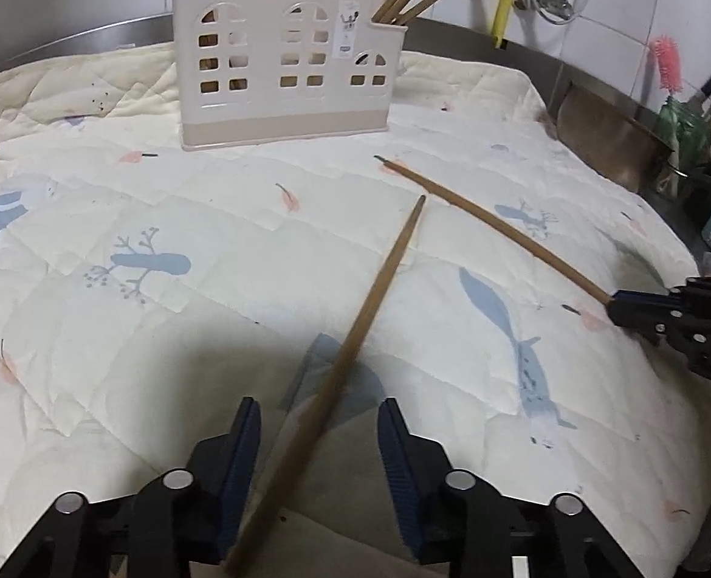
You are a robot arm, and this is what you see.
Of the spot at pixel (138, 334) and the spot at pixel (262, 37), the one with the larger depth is the spot at pixel (262, 37).
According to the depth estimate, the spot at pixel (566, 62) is 20.3 inches from the camera.
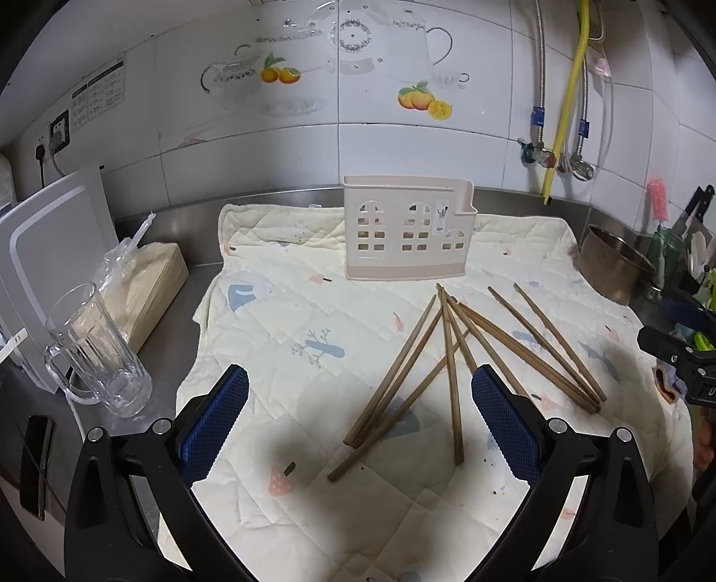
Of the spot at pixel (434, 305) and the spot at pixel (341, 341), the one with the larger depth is the spot at pixel (434, 305).
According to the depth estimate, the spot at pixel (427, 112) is 15.5 inches from the camera.
